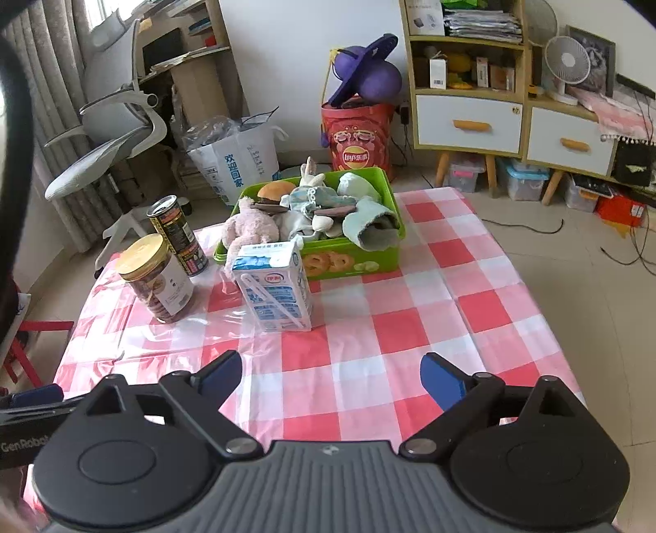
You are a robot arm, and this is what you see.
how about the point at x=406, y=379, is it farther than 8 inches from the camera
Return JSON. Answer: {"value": true}
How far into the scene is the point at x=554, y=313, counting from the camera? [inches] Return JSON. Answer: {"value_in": 25.4}
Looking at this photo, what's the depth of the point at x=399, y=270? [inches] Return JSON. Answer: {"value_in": 15.8}
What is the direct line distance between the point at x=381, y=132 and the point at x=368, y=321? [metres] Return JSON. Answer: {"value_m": 0.910}
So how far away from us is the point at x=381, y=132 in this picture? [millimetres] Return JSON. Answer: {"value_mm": 1017}
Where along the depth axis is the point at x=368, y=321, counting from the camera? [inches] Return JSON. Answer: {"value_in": 13.8}
